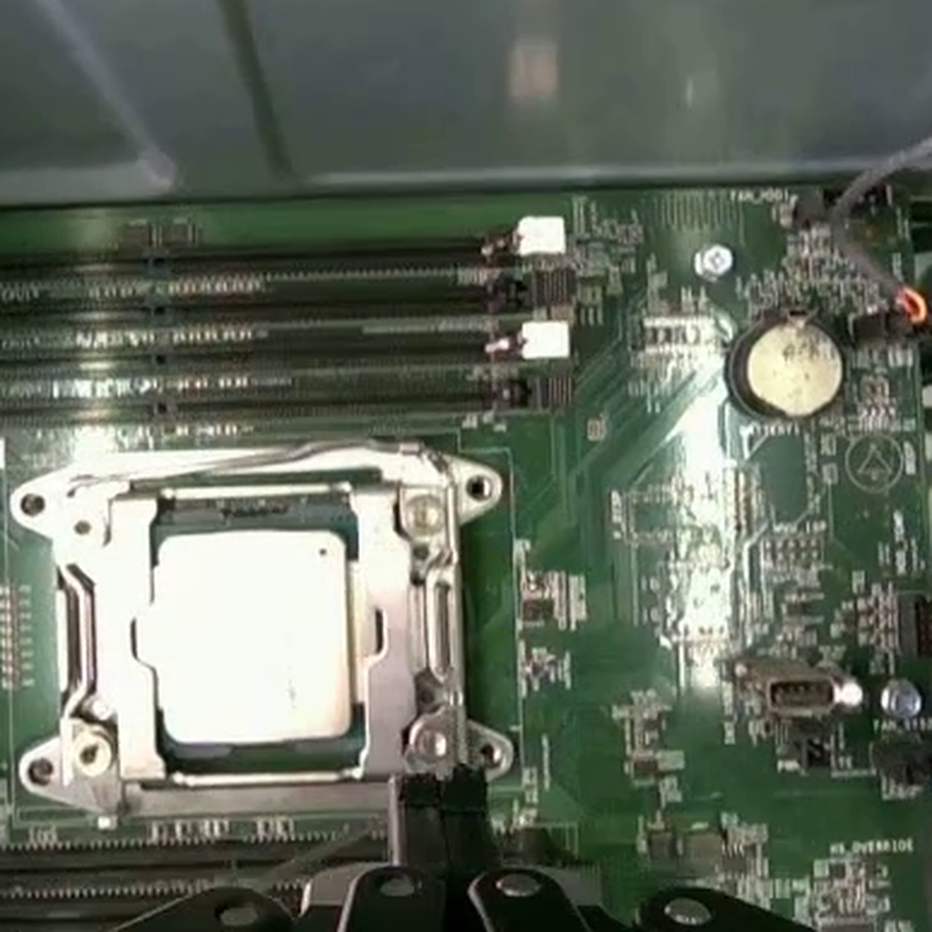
Is the coin battery narrow enough for the jaws at an opening of 1 centimeter?
No

In the picture, is the cpu cover at x=434, y=600 further left or further right than the coin battery?
Left

To reach the cpu cover at x=434, y=600, which vertical direction in the picture must the coin battery travel?
Down

